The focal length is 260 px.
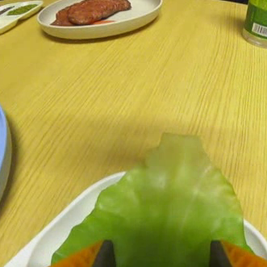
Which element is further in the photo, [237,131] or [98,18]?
[98,18]

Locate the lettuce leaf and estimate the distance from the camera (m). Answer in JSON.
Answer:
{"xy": [159, 246], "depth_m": 0.140}

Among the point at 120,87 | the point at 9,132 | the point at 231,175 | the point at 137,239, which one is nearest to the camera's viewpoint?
the point at 137,239

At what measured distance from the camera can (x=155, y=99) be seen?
0.257 metres

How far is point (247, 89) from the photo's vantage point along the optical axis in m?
0.256

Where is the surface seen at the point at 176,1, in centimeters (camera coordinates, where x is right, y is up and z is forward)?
(7.5, 29.5, 45.2)

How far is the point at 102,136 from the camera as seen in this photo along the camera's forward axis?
232 millimetres

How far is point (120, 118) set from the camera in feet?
0.804

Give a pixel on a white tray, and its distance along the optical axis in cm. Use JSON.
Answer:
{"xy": [29, 255], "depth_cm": 14.7}

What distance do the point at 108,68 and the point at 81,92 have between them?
53 mm

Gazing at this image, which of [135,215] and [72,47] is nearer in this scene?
[135,215]

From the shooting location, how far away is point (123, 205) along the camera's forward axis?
160 mm

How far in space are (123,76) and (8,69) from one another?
0.180 m

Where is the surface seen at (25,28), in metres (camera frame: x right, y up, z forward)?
(-0.211, 0.228, 0.439)

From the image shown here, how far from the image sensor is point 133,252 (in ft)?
0.458

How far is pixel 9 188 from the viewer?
20.5 cm

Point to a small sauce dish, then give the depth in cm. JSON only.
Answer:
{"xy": [1, 19], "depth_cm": 45.3}

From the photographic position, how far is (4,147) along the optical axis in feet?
0.637

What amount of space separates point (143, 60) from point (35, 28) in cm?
25.7

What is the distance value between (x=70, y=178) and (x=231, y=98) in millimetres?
174
